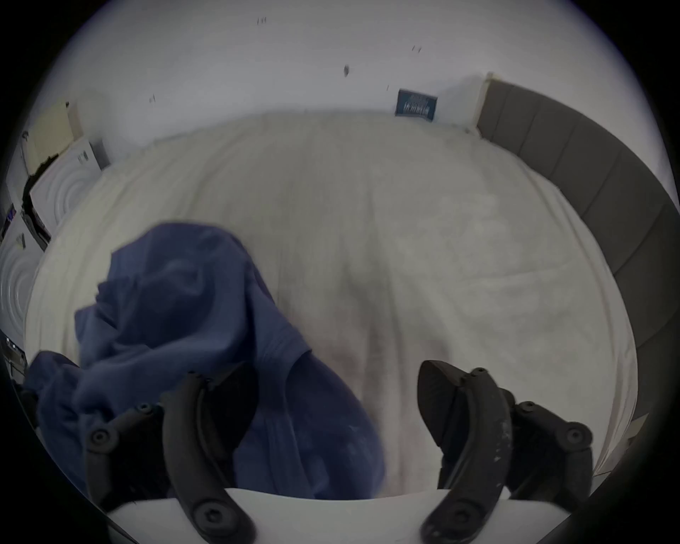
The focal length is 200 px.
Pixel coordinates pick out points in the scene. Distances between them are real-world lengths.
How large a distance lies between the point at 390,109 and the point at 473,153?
529 millimetres

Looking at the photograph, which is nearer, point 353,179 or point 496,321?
point 496,321

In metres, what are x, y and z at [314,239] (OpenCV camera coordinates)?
(-0.023, -0.030, 0.180)

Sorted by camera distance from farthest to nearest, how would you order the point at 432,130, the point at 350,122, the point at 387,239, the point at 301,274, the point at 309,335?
the point at 432,130 > the point at 350,122 > the point at 387,239 > the point at 301,274 > the point at 309,335

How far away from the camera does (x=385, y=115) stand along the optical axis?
580 millimetres

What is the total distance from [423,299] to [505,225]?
18.2 centimetres

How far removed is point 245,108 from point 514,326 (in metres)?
1.084

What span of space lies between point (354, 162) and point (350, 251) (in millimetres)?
179

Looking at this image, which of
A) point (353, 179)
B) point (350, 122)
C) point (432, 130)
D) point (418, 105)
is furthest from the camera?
point (418, 105)

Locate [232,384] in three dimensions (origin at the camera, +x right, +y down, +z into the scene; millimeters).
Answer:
(-38, 39, 57)

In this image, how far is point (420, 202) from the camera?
0.218 meters

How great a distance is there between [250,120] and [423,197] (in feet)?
2.247

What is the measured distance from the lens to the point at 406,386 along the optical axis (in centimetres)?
11.3

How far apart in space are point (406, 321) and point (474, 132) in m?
0.909

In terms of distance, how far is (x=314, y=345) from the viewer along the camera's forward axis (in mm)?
128

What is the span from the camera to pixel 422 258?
6.72 inches

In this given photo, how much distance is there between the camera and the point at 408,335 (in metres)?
0.133

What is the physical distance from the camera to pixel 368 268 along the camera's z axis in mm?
163

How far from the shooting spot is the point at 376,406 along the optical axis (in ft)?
0.349

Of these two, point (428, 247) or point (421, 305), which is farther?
point (428, 247)

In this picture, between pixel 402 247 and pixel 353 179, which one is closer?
pixel 402 247

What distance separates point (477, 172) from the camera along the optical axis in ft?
0.936

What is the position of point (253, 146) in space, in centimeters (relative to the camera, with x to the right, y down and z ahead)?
(-17.1, -24.7, 32.2)
